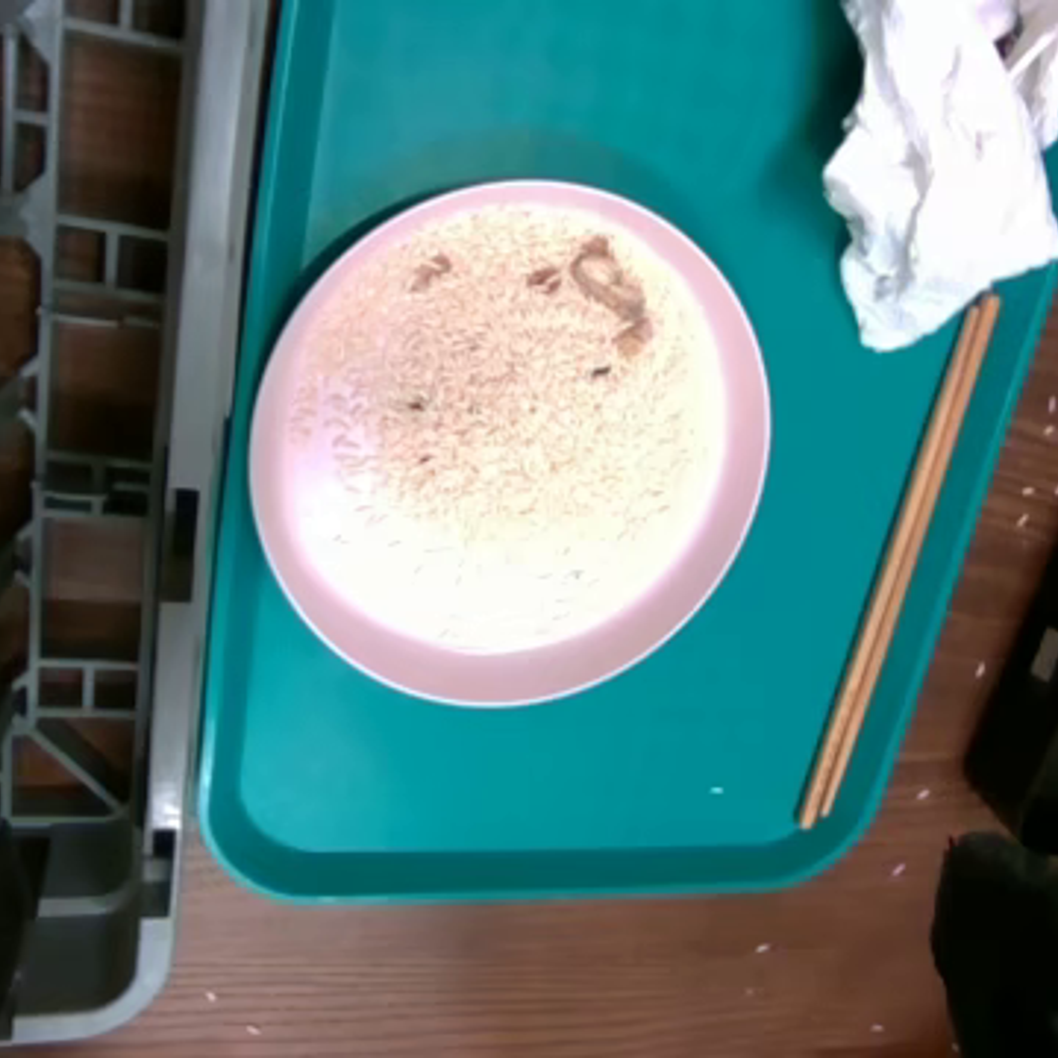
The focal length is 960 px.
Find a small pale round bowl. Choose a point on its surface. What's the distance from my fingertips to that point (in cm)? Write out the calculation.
Where the fingertips would meet: at (474, 869), depth: about 9.5 cm
Small pale round bowl: at (536, 674), depth: about 37.0 cm
Forward = object depth - fingertip depth = 37.0 - 9.5 = 27.5 cm
Right of the fingertips: about 2.1 cm
Down from the fingertips: about 2.1 cm
Distance = sqrt(forward^2 + right^2 + down^2) = sqrt(27.5^2 + 2.1^2 + 2.1^2) = 27.7 cm
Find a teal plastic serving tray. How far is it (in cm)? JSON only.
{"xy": [386, 794], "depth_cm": 38.4}
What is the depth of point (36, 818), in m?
0.331
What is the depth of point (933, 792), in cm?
46.9
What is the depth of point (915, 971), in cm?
51.0
